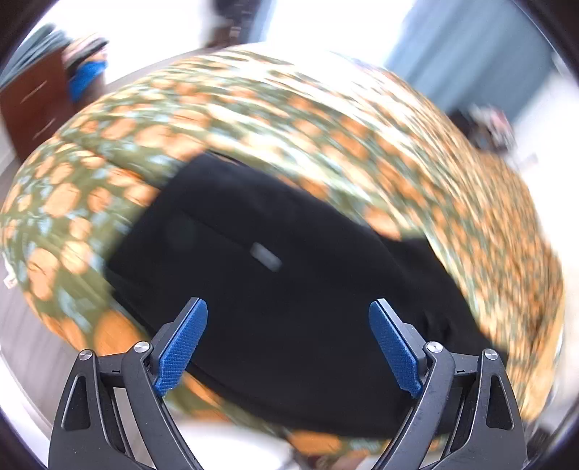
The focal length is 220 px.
* **can see the small pale tag:** yes
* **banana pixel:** not in the image
